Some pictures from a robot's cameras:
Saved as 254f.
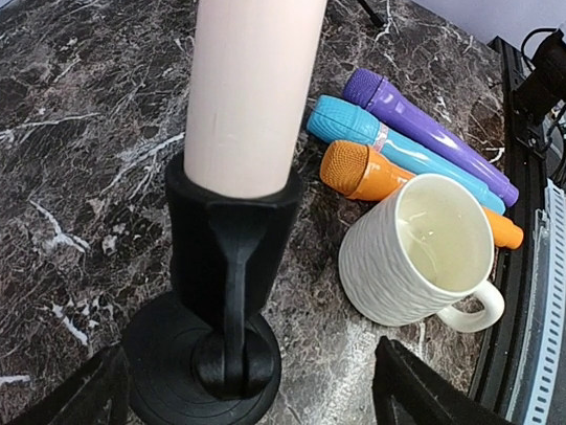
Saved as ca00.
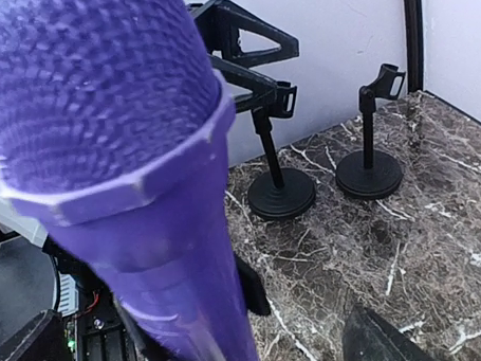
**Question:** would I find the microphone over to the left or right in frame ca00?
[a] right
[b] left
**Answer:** b

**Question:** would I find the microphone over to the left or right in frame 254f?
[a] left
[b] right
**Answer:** b

